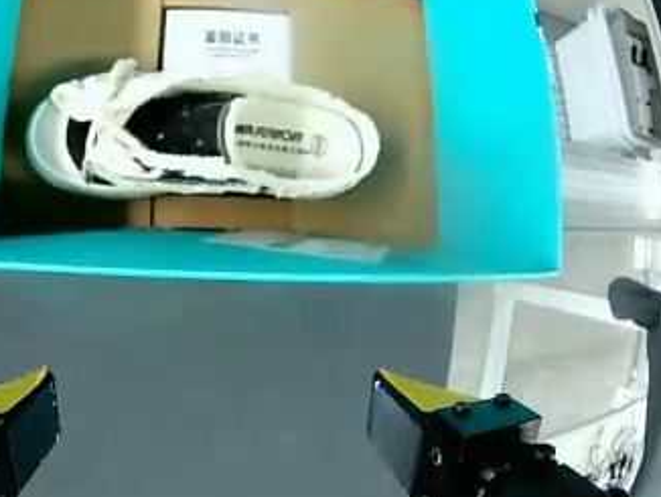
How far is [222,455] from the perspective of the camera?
35.2 centimetres

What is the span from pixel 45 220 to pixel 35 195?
23 mm

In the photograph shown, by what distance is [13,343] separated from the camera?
0.964 ft

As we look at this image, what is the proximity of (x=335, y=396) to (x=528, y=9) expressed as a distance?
1.143 ft

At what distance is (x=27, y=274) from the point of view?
0.296m

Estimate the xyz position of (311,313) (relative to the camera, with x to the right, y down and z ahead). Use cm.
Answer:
(-1.5, 5.5, 36.4)

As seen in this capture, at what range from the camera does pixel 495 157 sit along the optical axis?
0.300 meters

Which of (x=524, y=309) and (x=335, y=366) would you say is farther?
(x=524, y=309)

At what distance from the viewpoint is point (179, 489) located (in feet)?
1.126

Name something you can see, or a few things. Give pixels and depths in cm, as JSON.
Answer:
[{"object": "cream-and-black canvas sneaker", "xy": [201, 136], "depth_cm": 24.7}, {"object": "small white printed card", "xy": [226, 37], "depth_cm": 32.7}]

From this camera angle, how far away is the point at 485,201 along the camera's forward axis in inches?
12.46

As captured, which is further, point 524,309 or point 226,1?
point 524,309

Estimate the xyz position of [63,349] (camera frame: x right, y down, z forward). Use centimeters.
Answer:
(-22.3, 9.2, 30.8)

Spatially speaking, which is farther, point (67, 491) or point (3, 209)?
point (67, 491)

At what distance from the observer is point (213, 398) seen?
346mm

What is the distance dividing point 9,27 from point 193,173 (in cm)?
24.4

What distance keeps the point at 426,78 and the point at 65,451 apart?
0.488 meters

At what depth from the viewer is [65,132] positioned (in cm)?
24.3
